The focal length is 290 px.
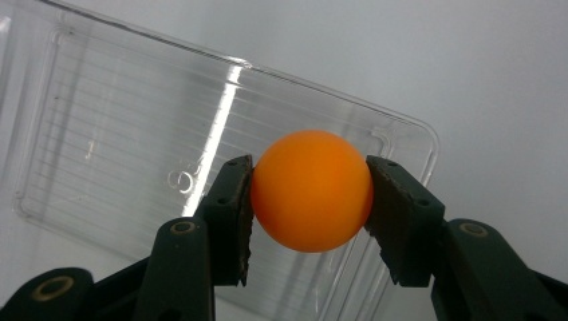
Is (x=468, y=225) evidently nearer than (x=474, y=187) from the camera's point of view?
Yes

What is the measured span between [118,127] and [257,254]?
142mm

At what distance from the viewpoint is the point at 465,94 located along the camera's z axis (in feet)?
0.596

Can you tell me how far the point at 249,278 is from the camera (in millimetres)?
214

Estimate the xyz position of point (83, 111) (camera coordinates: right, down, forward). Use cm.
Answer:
(-15.5, -3.8, 22.3)

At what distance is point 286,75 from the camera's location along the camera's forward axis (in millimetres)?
197

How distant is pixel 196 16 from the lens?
20.3 centimetres

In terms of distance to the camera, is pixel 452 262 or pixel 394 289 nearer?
pixel 452 262

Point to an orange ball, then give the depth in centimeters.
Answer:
(312, 190), 7.5 centimeters

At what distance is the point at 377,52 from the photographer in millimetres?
187

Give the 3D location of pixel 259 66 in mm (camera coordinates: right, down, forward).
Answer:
(-17, -65, 199)

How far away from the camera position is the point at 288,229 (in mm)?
76

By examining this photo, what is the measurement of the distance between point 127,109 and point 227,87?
0.079 m

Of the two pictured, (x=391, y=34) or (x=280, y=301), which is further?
(x=280, y=301)

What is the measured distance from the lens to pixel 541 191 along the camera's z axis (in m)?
0.180

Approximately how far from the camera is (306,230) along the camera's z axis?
75 mm

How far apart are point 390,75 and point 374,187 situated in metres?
0.126

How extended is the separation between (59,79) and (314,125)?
20.1 cm
